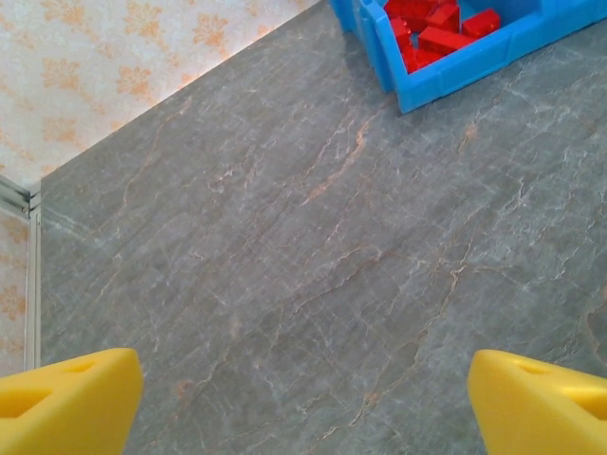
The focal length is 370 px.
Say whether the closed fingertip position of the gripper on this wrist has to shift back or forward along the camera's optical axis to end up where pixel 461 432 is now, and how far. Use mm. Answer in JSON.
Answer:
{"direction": "forward", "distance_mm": 173}

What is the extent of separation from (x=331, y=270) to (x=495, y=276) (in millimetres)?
141

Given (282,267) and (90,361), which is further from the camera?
(282,267)

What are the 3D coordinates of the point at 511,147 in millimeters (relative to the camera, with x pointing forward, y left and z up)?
(350, -201, 77)

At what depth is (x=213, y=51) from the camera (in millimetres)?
583

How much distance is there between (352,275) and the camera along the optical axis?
0.348 meters

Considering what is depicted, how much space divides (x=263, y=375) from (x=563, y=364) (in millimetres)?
235

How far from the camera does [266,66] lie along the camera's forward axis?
0.533 m

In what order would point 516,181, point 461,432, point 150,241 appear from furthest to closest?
point 150,241
point 516,181
point 461,432

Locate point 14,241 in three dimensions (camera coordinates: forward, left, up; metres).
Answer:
(0.591, 0.455, -0.021)

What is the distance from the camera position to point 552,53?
1.247 feet

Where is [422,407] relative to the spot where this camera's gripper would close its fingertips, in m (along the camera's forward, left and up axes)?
(0.188, -0.093, -0.101)

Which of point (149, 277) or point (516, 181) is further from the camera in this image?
point (149, 277)

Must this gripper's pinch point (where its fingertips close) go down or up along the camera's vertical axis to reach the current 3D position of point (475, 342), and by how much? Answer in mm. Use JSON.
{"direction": "down", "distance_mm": 54}

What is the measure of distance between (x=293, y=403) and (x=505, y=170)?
0.283 m

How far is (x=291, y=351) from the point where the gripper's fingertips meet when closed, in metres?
0.254

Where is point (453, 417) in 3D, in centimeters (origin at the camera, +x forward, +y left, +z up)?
(27.2, -11.4, -13.9)

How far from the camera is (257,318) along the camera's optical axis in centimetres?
36.2

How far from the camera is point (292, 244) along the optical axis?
38.6cm

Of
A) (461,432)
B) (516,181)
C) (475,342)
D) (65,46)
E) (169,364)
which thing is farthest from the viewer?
(65,46)

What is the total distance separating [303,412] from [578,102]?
0.376m

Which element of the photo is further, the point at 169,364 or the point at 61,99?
the point at 61,99

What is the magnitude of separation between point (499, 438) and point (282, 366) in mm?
270

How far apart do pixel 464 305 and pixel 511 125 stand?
0.187 m

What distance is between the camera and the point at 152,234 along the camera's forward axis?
46.3 cm

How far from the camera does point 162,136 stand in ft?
1.793

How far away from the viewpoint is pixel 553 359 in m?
0.267
